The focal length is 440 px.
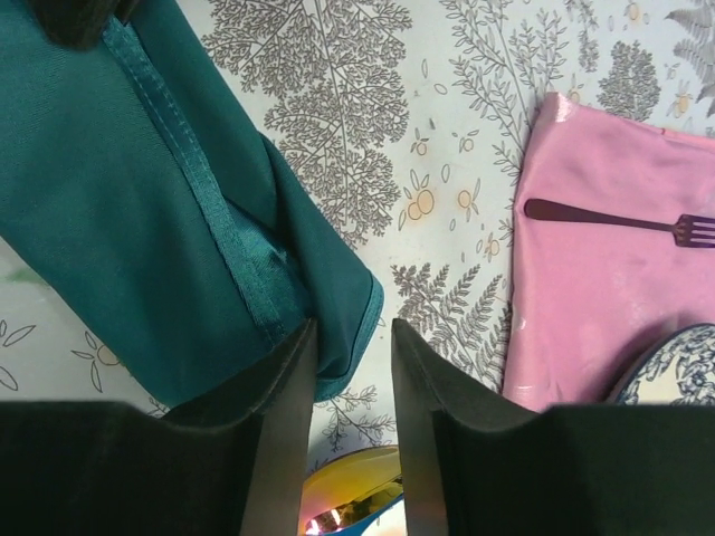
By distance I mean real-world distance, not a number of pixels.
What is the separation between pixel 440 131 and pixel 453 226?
1.81 inches

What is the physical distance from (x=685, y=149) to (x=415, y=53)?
0.200 metres

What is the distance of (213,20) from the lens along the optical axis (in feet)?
0.507

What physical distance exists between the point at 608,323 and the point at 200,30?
0.280 meters

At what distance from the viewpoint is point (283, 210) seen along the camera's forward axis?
0.158 metres

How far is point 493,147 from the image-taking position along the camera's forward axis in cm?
22.4

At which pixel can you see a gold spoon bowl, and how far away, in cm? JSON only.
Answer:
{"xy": [352, 491], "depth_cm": 18.8}

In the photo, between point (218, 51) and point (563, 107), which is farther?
point (563, 107)

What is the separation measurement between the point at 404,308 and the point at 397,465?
7.0 cm

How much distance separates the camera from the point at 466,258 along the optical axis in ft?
0.742

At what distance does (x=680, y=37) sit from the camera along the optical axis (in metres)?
0.285

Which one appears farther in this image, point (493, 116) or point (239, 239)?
point (493, 116)

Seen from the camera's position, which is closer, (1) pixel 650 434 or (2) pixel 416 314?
(1) pixel 650 434

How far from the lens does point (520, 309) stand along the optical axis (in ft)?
0.792

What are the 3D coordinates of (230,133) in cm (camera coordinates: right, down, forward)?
(-4.3, -4.7, 14.8)

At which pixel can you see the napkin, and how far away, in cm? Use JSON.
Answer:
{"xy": [168, 223], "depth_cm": 13.3}

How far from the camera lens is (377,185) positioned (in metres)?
0.195

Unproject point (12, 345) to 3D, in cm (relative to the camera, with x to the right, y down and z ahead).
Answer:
(-11.2, 2.4, 14.1)

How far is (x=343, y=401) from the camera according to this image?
0.204 m
